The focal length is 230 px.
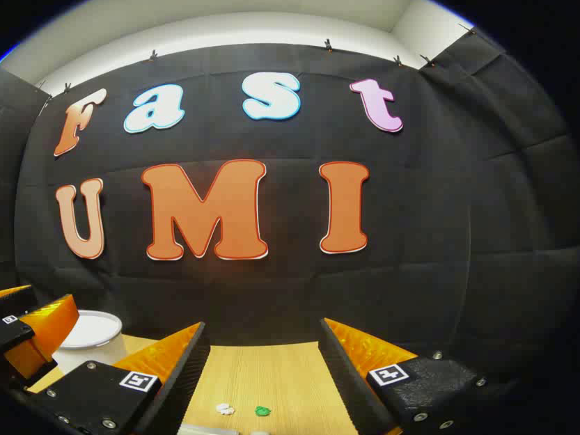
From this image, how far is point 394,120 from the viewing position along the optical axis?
2.016 feet

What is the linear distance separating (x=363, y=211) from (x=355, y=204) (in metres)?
0.034

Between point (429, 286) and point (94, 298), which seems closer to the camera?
point (94, 298)

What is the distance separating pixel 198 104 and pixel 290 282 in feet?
2.066

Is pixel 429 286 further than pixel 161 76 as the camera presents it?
Yes

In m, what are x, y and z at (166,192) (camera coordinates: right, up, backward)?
(-0.318, 0.078, -0.509)

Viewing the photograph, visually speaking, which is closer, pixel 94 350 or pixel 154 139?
pixel 94 350

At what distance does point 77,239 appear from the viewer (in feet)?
1.438

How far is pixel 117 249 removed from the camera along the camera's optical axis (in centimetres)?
46.5

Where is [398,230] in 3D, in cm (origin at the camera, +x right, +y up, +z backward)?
(33.2, -3.9, -61.9)

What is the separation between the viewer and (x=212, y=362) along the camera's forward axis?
0.492 metres

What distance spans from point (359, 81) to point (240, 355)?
1.067 meters

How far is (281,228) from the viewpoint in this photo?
0.566m

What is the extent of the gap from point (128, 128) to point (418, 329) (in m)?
1.252

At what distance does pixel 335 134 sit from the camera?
577mm

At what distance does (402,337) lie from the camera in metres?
0.645

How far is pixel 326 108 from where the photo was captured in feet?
1.884

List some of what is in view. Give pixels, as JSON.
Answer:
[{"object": "green scrap", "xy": [262, 410]}]
